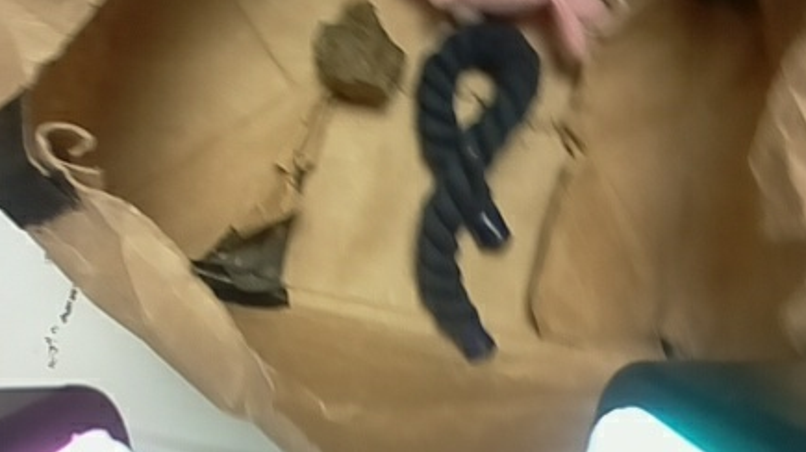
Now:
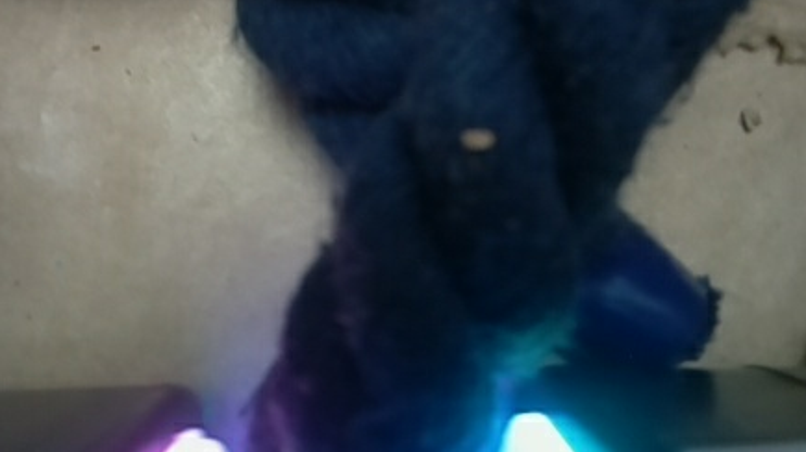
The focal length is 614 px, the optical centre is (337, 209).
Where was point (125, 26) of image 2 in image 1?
[376, 127]
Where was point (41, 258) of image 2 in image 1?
[355, 184]
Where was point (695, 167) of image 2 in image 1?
[517, 164]
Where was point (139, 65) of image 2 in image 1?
[379, 137]
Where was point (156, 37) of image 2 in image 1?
[383, 130]
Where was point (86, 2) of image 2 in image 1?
[366, 121]
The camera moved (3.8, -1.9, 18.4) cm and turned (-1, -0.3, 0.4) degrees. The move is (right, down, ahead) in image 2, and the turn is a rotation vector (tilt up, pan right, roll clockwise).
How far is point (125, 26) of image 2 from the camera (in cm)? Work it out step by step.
Match in image 1: (376, 127)
Lens distortion: small
Corrected for the turn = (376, 127) rotated by (1, 0.3, -0.4) degrees = (379, 116)
Shift in x = 379 - 125 = 254 px
Pixels from centre = 379 - 337 = 42 px
Depth = (focal length * move right - pixels from centre * move ahead) / shift = (614 * 3.8 - 42 * 18.4) / 254 = (2333.2 - 772.8) / 254 = 1560.4 / 254 = 6.1 cm
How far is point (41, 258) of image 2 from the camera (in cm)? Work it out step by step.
Match in image 1: (355, 184)
Lens distortion: small
Corrected for the turn = (355, 184) rotated by (1, 0.3, -0.4) degrees = (358, 173)
Shift in x = 358 - 41 = 317 px
Pixels from centre = 358 - 337 = 21 px
Depth = (focal length * move right - pixels from centre * move ahead) / shift = (614 * 3.8 - 21 * 18.4) / 317 = (2333.2 - 386.4) / 317 = 1946.8 / 317 = 6.1 cm
